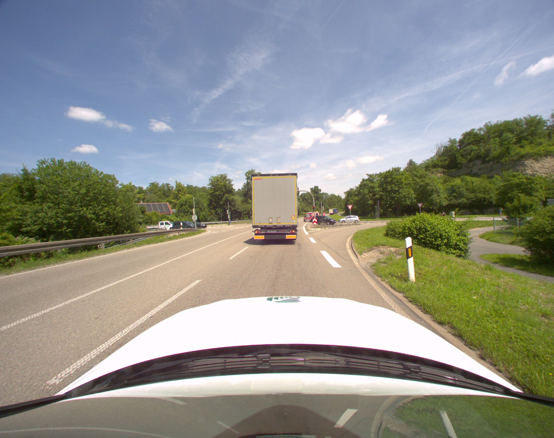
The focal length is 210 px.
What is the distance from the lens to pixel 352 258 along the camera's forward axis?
762cm

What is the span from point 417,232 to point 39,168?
2842 cm

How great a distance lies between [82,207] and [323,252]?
21987 millimetres

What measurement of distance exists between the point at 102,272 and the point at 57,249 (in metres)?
3.85

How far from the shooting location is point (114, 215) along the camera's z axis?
18852 mm

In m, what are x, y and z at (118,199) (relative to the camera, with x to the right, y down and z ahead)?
(-18.12, -2.08, 23.17)

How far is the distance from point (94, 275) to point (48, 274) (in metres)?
1.50

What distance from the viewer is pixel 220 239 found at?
15.8m

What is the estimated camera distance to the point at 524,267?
10.8 meters

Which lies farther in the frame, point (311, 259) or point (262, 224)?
point (262, 224)

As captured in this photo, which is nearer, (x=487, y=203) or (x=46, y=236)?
(x=46, y=236)

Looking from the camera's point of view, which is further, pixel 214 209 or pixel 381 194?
pixel 214 209

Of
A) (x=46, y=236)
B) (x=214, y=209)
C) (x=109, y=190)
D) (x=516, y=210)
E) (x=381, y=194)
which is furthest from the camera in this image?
(x=214, y=209)

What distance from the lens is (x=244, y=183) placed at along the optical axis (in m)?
72.8

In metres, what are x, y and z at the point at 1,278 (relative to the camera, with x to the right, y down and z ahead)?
(-7.76, 1.66, 5.76)

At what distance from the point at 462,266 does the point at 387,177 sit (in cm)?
5375

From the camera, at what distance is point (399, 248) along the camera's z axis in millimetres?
8329

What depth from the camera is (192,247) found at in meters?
11.1

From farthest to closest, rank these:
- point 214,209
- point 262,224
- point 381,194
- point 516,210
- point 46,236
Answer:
point 214,209 > point 381,194 > point 516,210 > point 46,236 > point 262,224

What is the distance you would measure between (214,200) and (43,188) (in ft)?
148

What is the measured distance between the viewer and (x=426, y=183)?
50284 millimetres

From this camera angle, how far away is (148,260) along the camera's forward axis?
314 inches

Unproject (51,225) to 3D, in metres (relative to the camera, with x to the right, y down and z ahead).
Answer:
(-17.05, 0.60, 15.40)
